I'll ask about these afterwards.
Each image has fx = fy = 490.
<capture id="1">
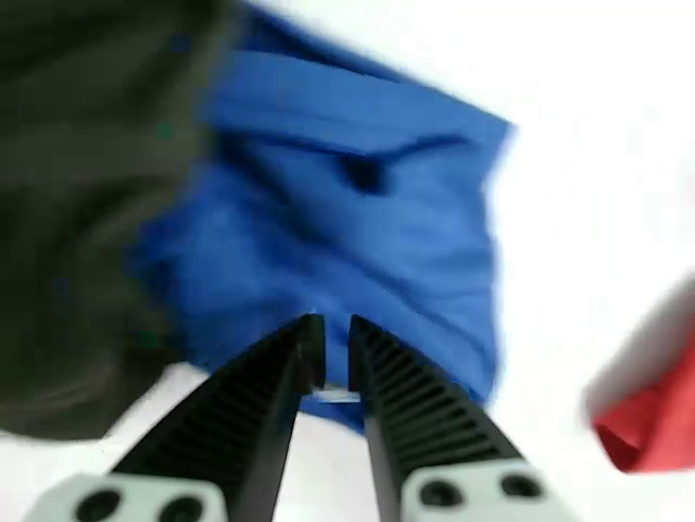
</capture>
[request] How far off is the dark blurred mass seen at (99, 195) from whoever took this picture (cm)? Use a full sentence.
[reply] The dark blurred mass seen at (99, 195) has a depth from the camera of 10.4 cm.
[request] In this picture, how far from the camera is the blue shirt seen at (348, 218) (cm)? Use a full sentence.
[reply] The camera's distance to the blue shirt seen at (348, 218) comes out to 11.8 cm.
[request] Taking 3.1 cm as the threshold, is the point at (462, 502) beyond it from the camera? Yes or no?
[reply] Yes.
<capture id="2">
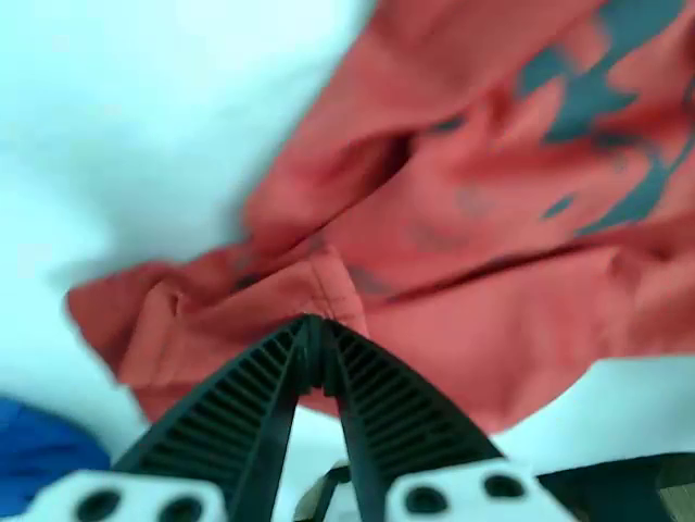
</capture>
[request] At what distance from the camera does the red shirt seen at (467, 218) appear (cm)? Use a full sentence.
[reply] The image puts the red shirt seen at (467, 218) at a depth of 15.4 cm.
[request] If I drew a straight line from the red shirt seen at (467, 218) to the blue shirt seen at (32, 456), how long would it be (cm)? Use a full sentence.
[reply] A straight line from the red shirt seen at (467, 218) to the blue shirt seen at (32, 456) would be 21.1 cm long.
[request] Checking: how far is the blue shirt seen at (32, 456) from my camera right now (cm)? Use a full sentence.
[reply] The distance from the camera to the blue shirt seen at (32, 456) is 21.5 cm.
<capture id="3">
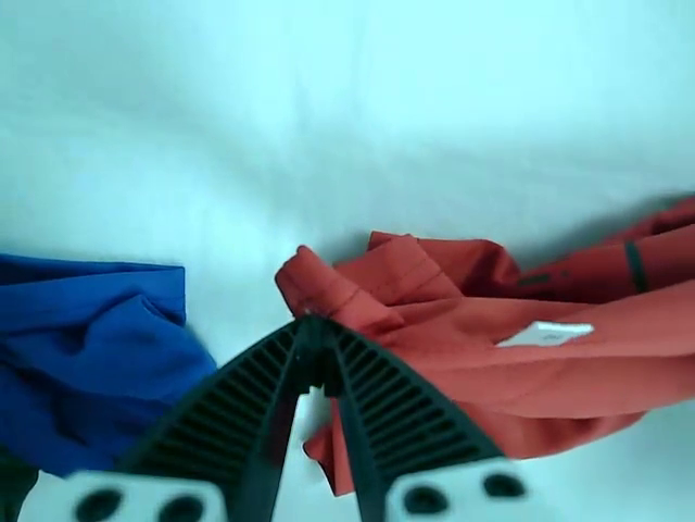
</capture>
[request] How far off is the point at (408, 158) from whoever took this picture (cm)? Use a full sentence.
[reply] Along the camera's viewing axis, the point at (408, 158) is 18.2 cm out.
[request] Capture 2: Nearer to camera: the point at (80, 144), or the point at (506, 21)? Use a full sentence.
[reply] Comparing the point at (80, 144) with the point at (506, 21), the nearer to the camera is the point at (506, 21).
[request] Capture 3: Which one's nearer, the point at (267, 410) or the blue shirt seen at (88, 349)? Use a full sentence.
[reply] When the point at (267, 410) and the blue shirt seen at (88, 349) are compared by distance to the camera, the closer is the point at (267, 410).
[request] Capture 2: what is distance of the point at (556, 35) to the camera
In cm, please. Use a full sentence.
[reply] The distance between the lens and the point at (556, 35) is 13.4 cm.
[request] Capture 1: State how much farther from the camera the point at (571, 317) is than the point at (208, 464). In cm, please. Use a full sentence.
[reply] The camera's distance to the point at (571, 317) is greater than its distance to the point at (208, 464) by 7.8 cm.
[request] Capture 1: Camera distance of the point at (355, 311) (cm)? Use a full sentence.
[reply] The camera is separated from the point at (355, 311) by 14.3 cm.
